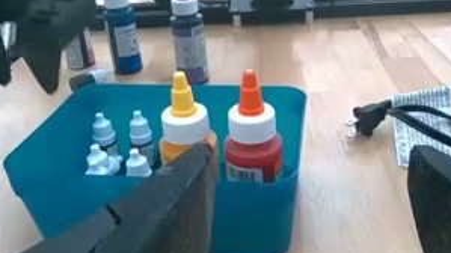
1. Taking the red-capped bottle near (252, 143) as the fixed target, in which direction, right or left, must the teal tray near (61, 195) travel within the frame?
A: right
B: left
A
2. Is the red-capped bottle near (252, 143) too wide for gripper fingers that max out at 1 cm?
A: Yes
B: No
A
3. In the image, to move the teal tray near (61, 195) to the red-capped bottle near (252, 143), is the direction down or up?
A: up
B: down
A
